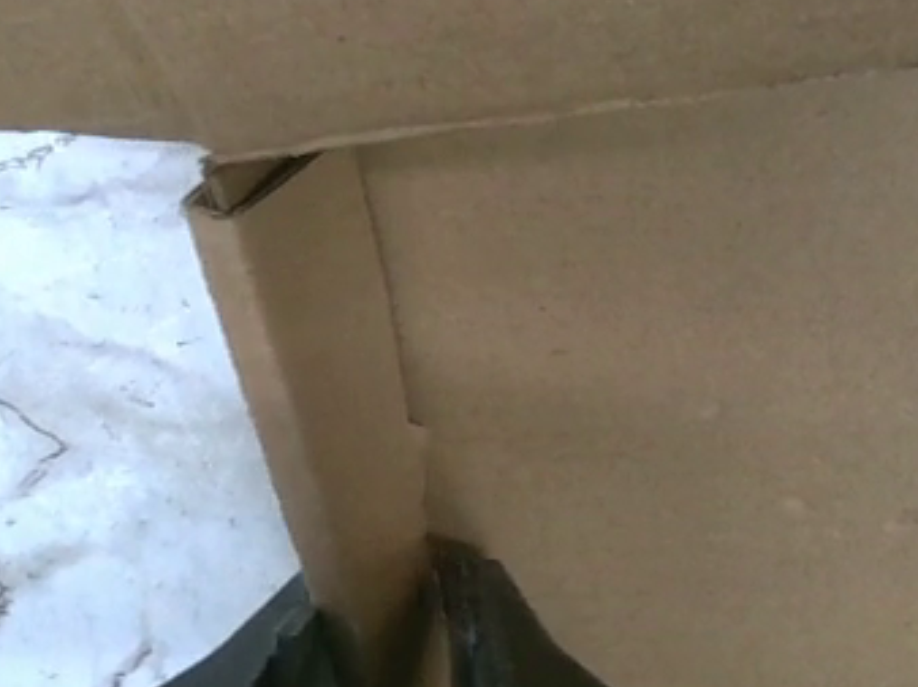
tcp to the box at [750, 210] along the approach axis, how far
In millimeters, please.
18 mm

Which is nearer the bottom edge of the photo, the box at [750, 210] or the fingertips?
the fingertips

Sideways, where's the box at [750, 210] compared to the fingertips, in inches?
right: 1.7 in

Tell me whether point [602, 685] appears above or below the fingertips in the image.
below

